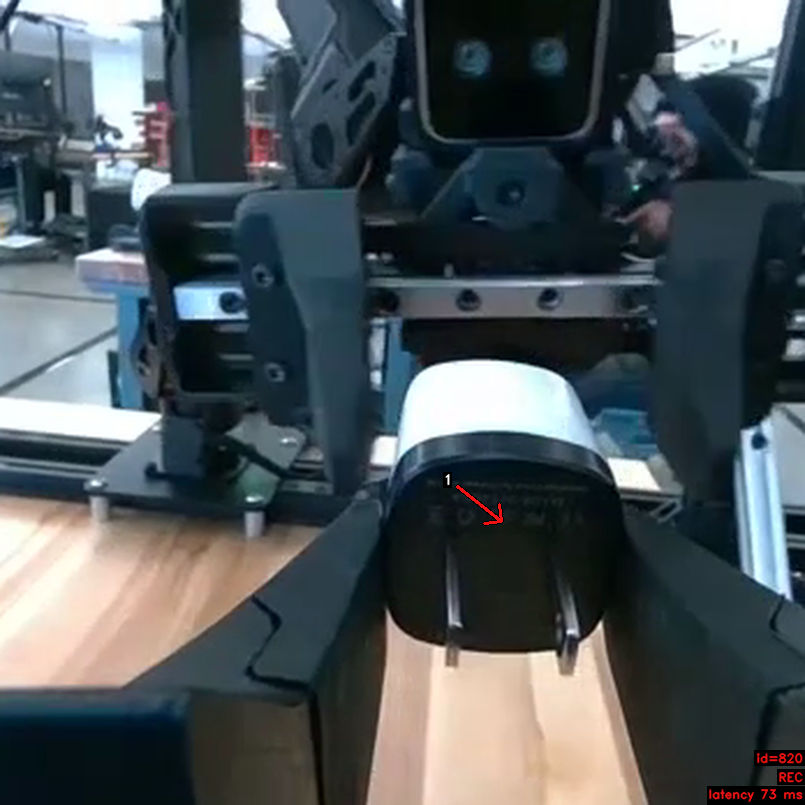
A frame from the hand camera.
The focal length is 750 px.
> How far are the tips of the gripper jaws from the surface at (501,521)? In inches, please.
About 0.7 inches
